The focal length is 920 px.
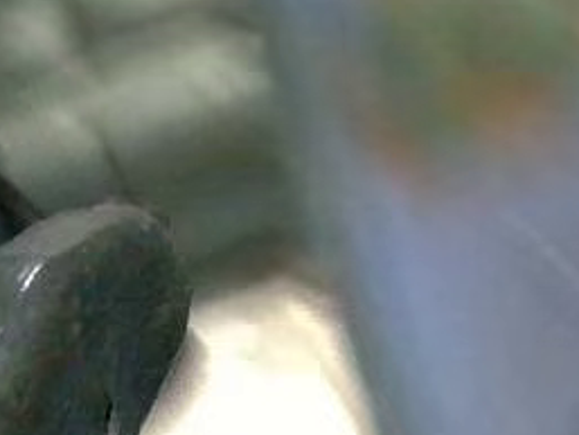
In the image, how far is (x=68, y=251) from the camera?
0.258 feet

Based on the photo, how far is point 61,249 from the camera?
7.8 cm

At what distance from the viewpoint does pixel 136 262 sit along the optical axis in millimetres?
89

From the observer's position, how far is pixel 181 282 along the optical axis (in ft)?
0.337

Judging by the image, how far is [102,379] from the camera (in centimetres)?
7.9
